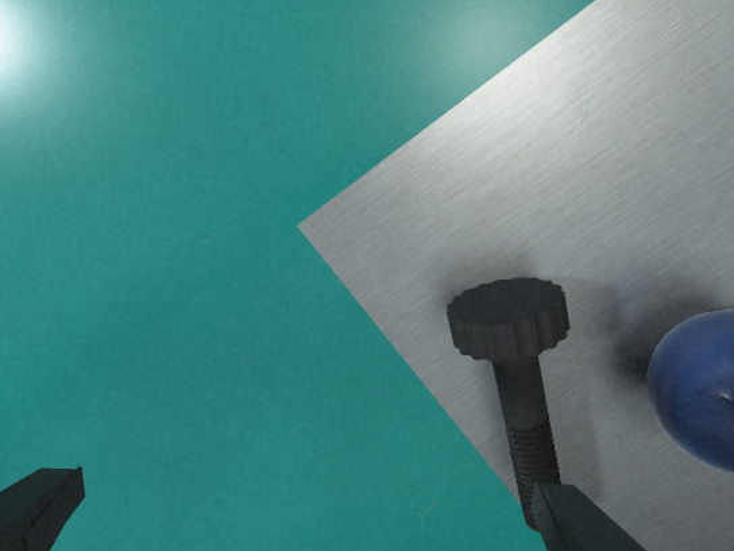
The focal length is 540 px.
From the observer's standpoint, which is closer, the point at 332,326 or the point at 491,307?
the point at 491,307

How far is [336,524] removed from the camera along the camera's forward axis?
11.35 inches

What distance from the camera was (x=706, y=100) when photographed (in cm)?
21.8

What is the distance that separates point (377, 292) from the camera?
24.7 centimetres

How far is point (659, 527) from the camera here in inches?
11.14

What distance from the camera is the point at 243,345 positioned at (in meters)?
0.258

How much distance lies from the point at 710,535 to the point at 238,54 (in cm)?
33.2

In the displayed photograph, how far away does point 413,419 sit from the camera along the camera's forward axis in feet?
0.879

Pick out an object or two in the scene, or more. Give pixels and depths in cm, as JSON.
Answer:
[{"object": "bolt", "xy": [516, 334], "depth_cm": 20.1}]

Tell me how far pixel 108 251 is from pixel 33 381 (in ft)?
0.262

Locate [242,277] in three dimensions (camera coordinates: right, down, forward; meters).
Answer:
(-0.057, 0.001, 0.248)

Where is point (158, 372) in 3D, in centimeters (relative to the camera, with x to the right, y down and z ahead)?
(-10.0, 4.6, 26.3)

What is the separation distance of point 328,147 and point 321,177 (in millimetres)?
13

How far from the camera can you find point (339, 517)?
0.287m

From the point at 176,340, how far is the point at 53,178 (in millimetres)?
89

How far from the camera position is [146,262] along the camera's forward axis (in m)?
0.247
